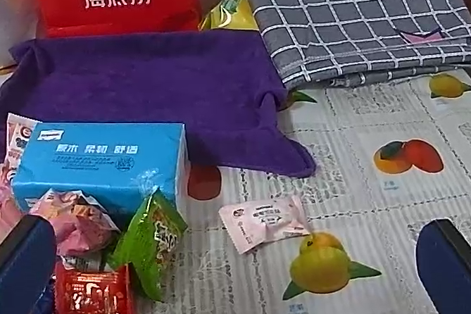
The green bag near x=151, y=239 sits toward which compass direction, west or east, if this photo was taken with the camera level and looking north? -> west
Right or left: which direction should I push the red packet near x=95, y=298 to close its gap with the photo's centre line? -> right
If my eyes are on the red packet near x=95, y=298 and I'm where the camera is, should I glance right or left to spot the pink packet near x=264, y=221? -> right
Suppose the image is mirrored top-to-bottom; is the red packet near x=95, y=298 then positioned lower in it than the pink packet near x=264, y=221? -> no
